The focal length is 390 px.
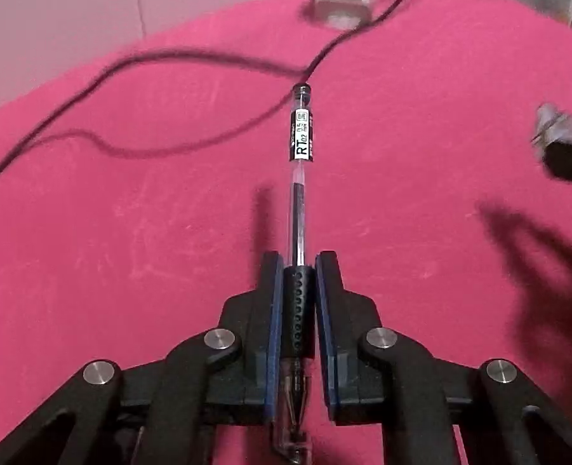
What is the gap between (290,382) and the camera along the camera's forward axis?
0.109m

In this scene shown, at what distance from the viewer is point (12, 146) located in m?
0.231

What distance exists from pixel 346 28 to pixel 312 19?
37 millimetres

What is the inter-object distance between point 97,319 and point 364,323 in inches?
5.15

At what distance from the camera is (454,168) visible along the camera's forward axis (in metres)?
0.225

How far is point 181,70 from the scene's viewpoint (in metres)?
0.284

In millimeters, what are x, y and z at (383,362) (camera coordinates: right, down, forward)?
(20, 27, 77)

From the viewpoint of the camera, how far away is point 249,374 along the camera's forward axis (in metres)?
0.078

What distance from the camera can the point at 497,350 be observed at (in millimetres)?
158

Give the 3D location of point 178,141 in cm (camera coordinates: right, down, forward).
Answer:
(-6.8, -5.5, 23.5)

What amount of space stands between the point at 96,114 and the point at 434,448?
0.923ft

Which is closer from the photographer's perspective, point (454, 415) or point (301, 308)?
point (454, 415)

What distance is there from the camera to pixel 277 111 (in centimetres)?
25.3

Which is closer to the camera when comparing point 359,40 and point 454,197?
point 454,197

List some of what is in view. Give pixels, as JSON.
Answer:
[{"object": "clear pen", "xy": [301, 199]}]

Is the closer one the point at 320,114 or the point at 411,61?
the point at 320,114

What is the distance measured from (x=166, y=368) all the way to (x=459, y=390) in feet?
0.197

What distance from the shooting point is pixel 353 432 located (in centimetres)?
14.1
